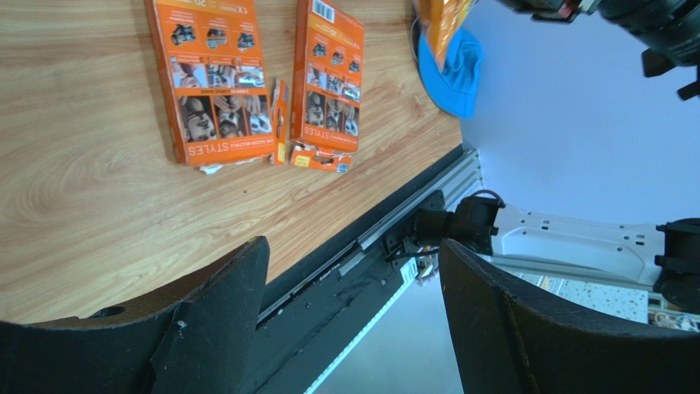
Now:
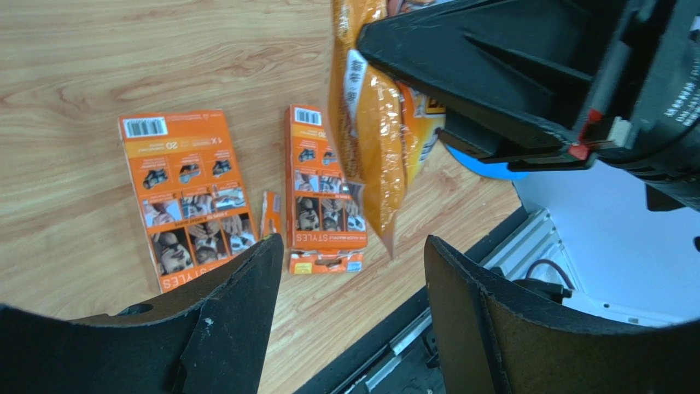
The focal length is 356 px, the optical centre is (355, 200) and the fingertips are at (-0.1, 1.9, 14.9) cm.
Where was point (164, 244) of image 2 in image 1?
[190, 110]
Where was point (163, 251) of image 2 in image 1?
[190, 117]
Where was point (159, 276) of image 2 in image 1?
[185, 142]
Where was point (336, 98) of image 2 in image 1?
out of view
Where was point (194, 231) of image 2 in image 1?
[218, 102]
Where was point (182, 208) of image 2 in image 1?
[208, 75]
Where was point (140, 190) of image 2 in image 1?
[168, 45]
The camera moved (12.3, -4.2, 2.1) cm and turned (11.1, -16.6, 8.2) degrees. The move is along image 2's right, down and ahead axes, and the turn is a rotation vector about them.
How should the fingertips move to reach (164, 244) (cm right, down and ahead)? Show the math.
In image 1: (190, 110)
Lens distortion: small
Without the rotation = (190, 110) rotated by (-11.1, 16.6, -8.2) degrees = (300, 200)
Parallax in x = 300 - 164 = 136 px
Pixels from centre = 300 - 355 = -55 px
Depth = (focal length · move right - pixels from centre · move ahead) / parallax = (356 · 12.3 - (-55) · 2.1) / 136 = (4378.8 - (-115.5)) / 136 = 4494.3 / 136 = 33.0 cm
Right of the camera ≈ -17.8 cm
Down from the camera ≈ 4.2 cm
From the fingertips = (right, down, depth) - fingertips = (-17.8, 4.2, 33.0) - (-0.1, 1.9, 14.9) = (-17.7, 2.3, 18.1) cm
Is that point where the fingertips would close? no
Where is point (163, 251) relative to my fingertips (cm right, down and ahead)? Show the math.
In image 1: (190, 117)
Lens distortion: small
Without the rotation = (190, 117) rotated by (-11.1, 16.6, -8.2) degrees = (301, 206)
Parallax in x = 301 - 163 = 138 px
Pixels from centre = 301 - 355 = -54 px
Depth = (focal length · move right - pixels from centre · move ahead) / parallax = (356 · 12.3 - (-54) · 2.1) / 138 = (4378.8 - (-113.4)) / 138 = 4492.2 / 138 = 32.6 cm
Right of the camera = (x - centre x) · depth / focal length = (163 - 355) · 32.6 / 356 = -17.6 cm
Down from the camera = (y - centre y) · depth / focal length = (251 - 200) · 32.6 / 356 = 4.7 cm
From the fingertips = (right, down, depth) - fingertips = (-17.6, 4.7, 32.6) - (-0.1, 1.9, 14.9) = (-17.5, 2.8, 17.7) cm
Is that point where the fingertips would close? no
